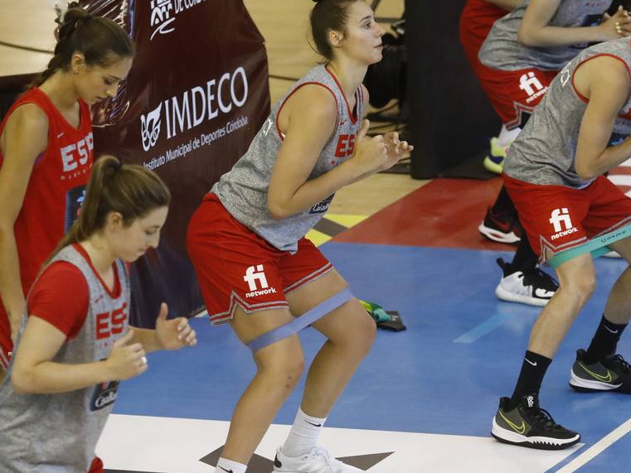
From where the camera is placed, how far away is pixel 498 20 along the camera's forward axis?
557 inches

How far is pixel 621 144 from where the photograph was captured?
10464 millimetres

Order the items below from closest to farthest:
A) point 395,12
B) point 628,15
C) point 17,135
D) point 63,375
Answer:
point 63,375 → point 17,135 → point 628,15 → point 395,12

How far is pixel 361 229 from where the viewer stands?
15475 millimetres

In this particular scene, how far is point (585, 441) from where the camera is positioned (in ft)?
36.0

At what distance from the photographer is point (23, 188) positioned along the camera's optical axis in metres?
9.45

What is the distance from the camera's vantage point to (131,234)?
291 inches

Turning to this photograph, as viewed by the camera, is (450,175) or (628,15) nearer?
(628,15)

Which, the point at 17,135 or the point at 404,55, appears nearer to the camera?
the point at 17,135

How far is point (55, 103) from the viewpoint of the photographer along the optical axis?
31.4ft

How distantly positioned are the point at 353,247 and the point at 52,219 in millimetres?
5197

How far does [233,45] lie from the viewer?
13.8m

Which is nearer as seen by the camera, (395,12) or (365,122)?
(365,122)

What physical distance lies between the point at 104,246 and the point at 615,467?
137 inches

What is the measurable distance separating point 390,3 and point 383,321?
1086 cm

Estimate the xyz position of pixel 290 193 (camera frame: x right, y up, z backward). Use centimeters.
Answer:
(-7, 12, -935)

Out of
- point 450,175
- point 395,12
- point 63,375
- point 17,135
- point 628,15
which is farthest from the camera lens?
point 395,12

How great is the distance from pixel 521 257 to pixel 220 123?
4.49 feet

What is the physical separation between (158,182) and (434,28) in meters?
9.08

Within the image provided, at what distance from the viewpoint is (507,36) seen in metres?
13.9

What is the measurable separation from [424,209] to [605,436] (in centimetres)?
494

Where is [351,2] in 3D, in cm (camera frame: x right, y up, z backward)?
(11, 68, -957)

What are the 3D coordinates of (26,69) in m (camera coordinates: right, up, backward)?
(-1.86, 1.07, -21.36)
